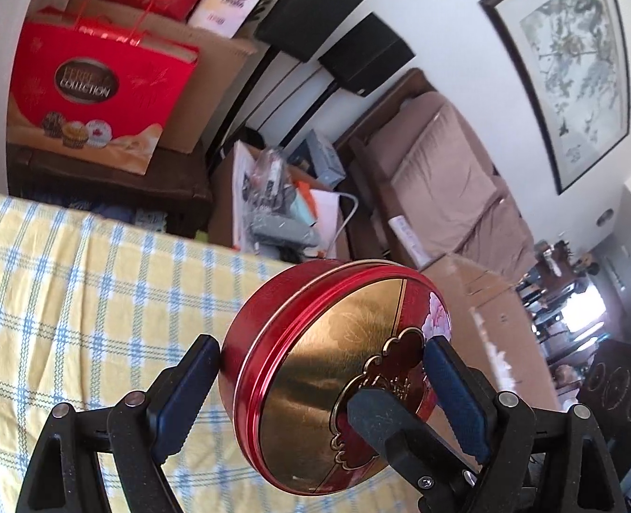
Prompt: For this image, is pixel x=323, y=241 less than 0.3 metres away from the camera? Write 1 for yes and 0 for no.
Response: 0

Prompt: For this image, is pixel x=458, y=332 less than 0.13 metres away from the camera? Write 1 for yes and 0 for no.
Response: 0

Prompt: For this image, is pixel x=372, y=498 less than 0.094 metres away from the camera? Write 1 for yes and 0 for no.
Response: 0

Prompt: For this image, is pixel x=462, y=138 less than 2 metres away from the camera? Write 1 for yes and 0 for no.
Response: 1

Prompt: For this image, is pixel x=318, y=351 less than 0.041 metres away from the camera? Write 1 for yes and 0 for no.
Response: 0

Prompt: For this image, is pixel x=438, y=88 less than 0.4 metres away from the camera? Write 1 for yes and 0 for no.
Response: 0

